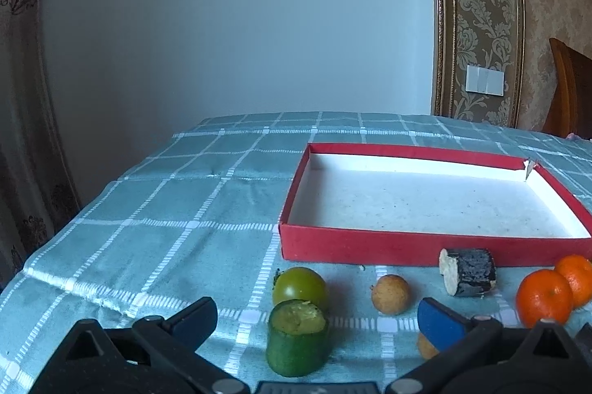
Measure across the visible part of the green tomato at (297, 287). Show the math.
True size ≈ 3.2 cm
Edge pixels: (273, 284), (327, 291)
Apparent size = √((327 - 273)² + (291 - 284)²) = 54 px
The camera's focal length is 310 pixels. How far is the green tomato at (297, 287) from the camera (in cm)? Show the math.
Depth = focal length × true size / apparent size = 310 × 3.2 / 54 = 18.4 cm
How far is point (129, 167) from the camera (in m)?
0.844
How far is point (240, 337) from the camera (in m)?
0.177
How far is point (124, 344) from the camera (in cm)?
8.0
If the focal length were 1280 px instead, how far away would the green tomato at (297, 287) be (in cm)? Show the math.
Depth = focal length × true size / apparent size = 1280 × 3.2 / 54 = 75.9 cm
